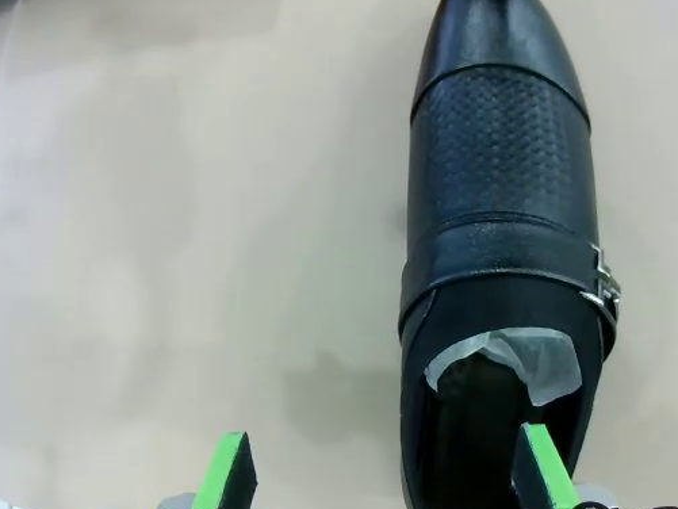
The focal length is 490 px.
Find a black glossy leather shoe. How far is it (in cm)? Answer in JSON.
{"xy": [505, 256], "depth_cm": 15.7}
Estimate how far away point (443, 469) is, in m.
0.16
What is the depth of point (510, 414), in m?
0.16
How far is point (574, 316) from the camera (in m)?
0.15
